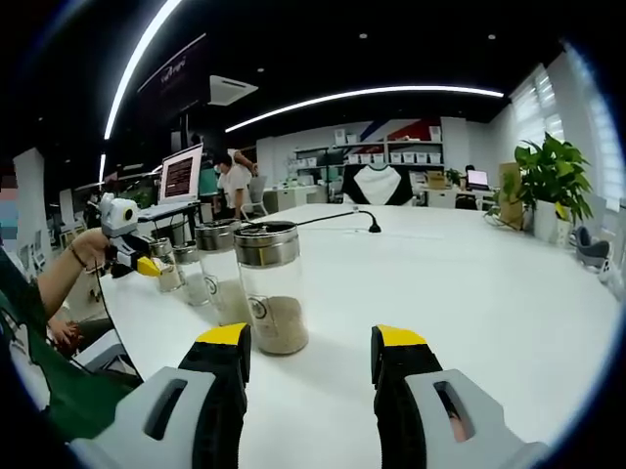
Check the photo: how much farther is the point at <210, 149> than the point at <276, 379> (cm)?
166.3

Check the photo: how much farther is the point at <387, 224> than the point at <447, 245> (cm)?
24.4

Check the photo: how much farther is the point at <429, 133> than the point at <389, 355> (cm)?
379.9

